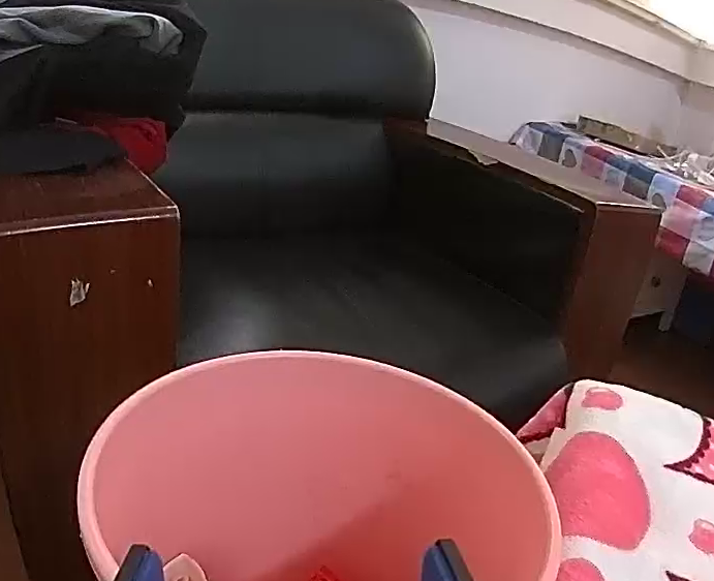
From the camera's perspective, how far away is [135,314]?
1.755 feet

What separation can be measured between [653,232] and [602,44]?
1.154 m

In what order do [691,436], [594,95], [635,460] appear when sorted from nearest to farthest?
[635,460] → [691,436] → [594,95]

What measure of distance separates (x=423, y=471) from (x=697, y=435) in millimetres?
211

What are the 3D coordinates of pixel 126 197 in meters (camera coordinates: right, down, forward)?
(-0.201, -0.087, 0.538)

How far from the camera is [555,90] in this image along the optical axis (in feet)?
5.853

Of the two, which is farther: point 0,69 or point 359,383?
point 0,69

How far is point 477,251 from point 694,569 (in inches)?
28.92

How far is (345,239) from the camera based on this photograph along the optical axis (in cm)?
109.6

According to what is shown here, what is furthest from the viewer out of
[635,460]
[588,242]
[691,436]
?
[588,242]

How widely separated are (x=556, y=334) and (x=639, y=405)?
47.0 cm

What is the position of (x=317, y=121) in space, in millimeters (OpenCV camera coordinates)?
(-66, -307, 1126)

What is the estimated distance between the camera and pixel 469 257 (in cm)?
101.5

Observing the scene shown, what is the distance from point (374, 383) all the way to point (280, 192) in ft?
2.397

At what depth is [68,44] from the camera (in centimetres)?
62.4

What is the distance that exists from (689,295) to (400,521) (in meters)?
1.843

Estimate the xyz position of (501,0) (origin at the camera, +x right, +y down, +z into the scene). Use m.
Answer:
(0.379, -0.756, 1.501)

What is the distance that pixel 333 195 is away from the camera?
111.6cm

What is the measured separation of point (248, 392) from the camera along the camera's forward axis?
36.7 cm

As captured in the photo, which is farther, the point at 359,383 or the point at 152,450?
the point at 359,383

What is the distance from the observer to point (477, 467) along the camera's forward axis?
0.345m

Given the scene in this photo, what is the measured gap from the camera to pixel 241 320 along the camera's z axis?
0.798 metres

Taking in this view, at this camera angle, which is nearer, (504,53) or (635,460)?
(635,460)
